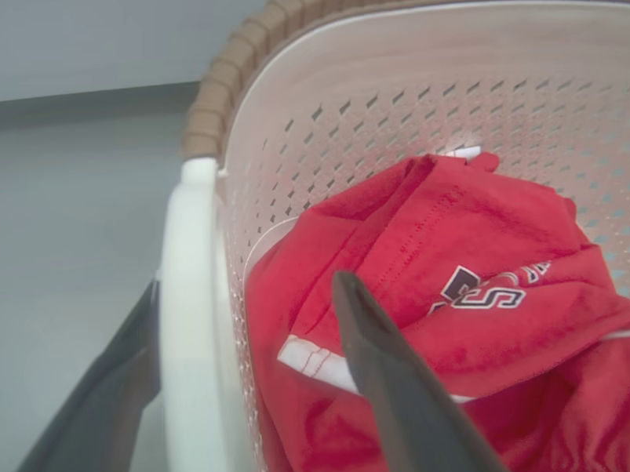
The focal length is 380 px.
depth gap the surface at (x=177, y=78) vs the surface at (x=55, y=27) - 58 millimetres
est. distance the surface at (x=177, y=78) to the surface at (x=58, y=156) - 95 millimetres
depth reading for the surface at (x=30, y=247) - 212 millimetres
